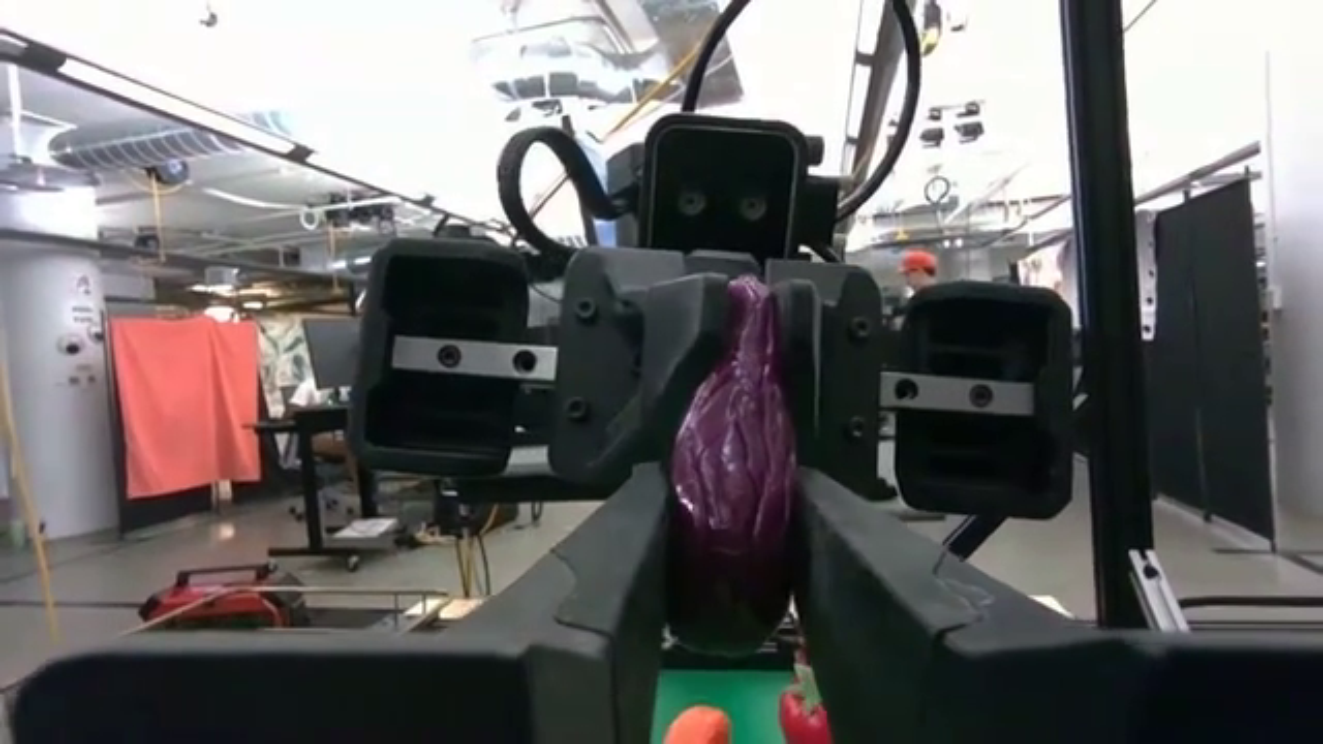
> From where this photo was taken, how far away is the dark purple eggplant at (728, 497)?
9.3 cm
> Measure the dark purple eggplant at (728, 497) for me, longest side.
5.6 cm
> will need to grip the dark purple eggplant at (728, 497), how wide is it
1.8 cm
